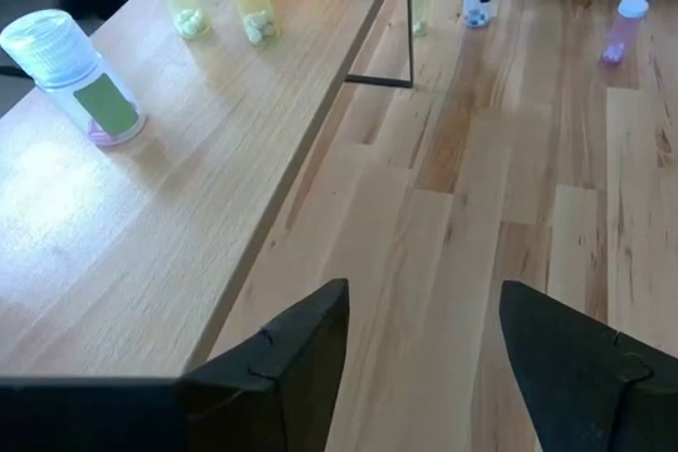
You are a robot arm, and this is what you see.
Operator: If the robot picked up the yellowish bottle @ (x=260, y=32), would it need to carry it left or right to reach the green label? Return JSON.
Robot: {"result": "left"}
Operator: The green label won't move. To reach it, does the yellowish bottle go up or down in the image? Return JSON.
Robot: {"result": "down"}
